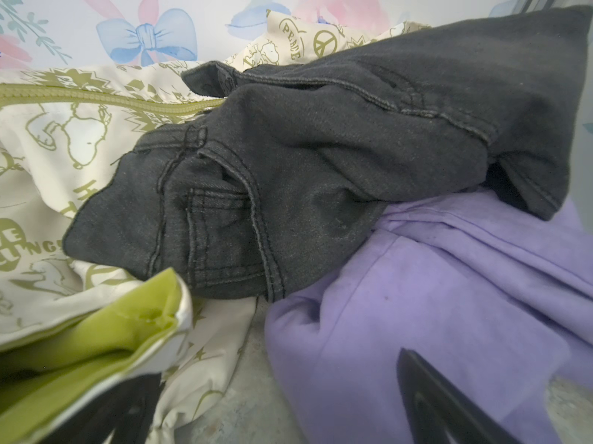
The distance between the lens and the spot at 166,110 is 21.7 centimetres.
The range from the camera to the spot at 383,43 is 18.5 centimetres.
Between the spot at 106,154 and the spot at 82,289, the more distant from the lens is the spot at 106,154.
